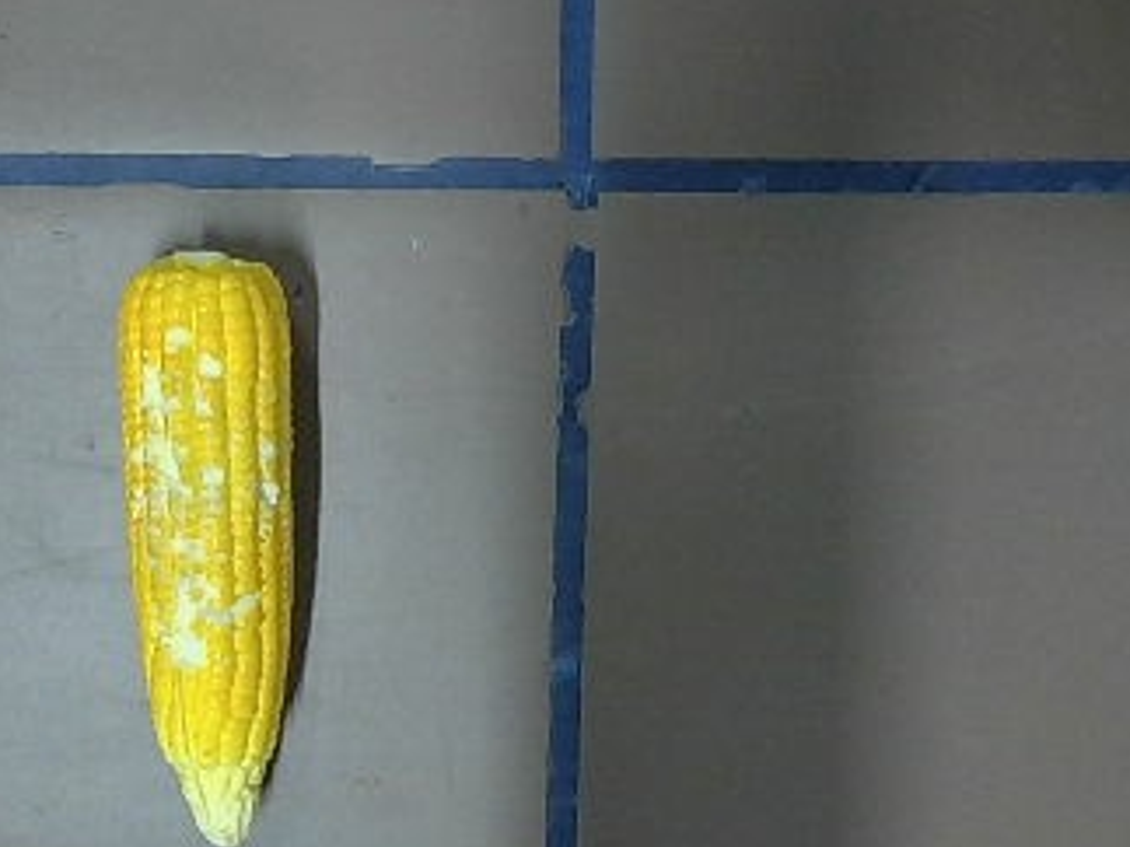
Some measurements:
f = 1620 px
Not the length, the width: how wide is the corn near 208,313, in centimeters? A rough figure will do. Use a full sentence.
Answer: The real-world width of the corn near 208,313 is close to 5 cm.
